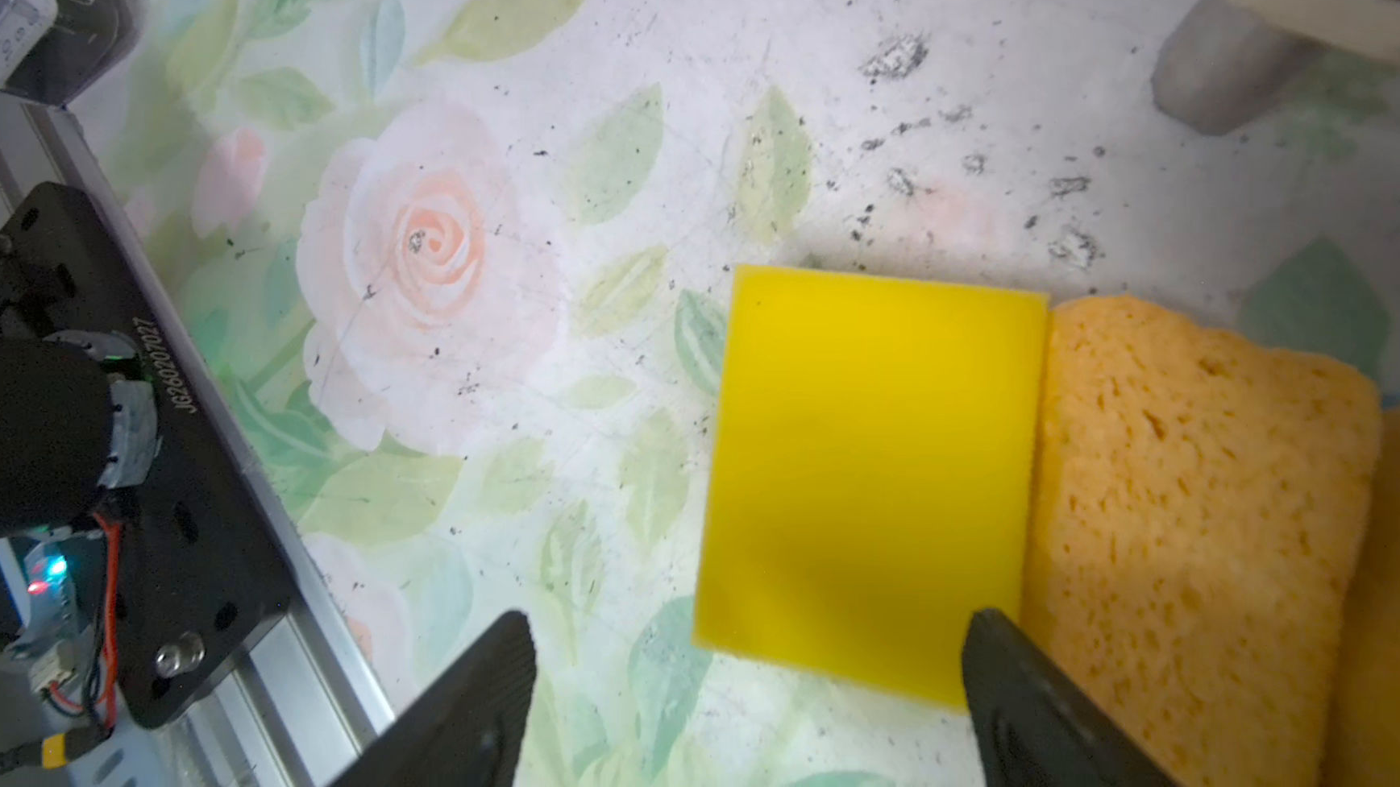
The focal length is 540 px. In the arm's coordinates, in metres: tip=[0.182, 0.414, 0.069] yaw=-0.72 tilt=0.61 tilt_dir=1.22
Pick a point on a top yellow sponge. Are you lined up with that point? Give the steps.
Top yellow sponge: at (879, 382)
Going straight down, the gripper lands at: (775, 582)
Error right in the image ≈ 0.024 m
Error up in the image ≈ 0.042 m
Image right, in the arm's axes = (cos(yaw), sin(yaw)) = (cos(-0.72), sin(-0.72)) = (0.752, -0.659)
Image up, in the arm's axes = (-sin(yaw), cos(yaw)) = (0.659, 0.752)
Move = error right × image right + error up × image up = 0.024 × (0.752, -0.659) + 0.042 × (0.659, 0.752) = (0.046, 0.016) m
Goal = tip + move = (0.182, 0.414) + (0.046, 0.016) = (0.228, 0.430) m
Length of the move = √(0.046² + 0.016²) = 0.049 m
Lined up (within 0.02 m)? 0.049 ≥ 0.02, so no
